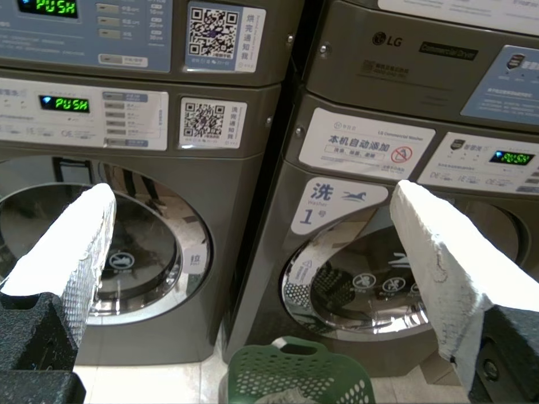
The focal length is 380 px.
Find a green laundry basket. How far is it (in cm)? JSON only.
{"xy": [266, 371], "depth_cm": 108.4}
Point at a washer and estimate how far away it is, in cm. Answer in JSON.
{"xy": [27, 136], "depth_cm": 58.8}
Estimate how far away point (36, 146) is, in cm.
60.1
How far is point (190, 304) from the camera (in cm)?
98.9
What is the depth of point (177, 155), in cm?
64.1
